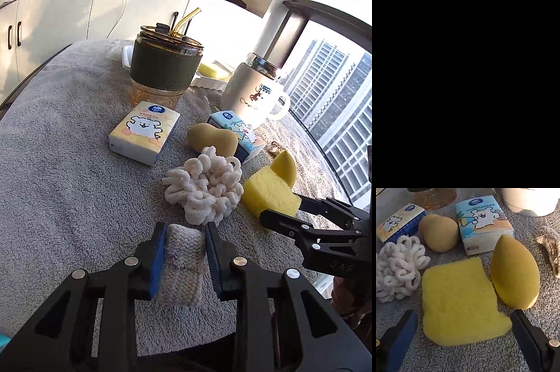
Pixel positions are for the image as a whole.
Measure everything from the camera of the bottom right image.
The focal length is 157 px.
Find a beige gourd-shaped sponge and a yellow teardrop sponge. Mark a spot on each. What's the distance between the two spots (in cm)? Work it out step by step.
Beige gourd-shaped sponge: at (438, 233), depth ≈ 15.4 cm
Yellow teardrop sponge: at (515, 275), depth ≈ 10.7 cm
Gap in the image plane ≈ 7.4 cm
Depth gap = 15.4 − 10.7 = 4.7 cm
Straight-line distance = √(gap in the image plane² + depth gap²) = √(7.4² + 4.7²) = 8.8 cm
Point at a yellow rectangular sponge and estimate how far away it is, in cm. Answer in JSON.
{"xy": [460, 306], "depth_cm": 10.9}
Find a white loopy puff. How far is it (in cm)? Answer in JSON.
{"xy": [396, 273], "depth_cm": 13.2}
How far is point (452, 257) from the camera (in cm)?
17.0
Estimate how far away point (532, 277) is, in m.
0.11
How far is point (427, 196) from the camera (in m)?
0.22
